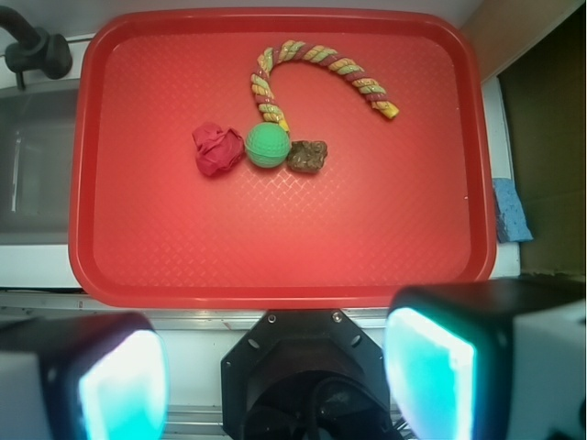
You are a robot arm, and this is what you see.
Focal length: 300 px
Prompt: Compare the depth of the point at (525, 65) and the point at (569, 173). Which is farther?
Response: The point at (525, 65).

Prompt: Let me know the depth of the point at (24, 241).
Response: 29.1 cm.

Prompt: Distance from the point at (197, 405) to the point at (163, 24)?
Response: 38.6 cm.

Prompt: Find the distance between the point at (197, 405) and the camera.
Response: 28.0 cm.

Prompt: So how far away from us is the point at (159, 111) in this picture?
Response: 30.1 cm.

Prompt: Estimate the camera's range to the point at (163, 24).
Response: 30.2 cm.

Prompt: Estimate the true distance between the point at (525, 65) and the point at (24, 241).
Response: 54.9 cm.

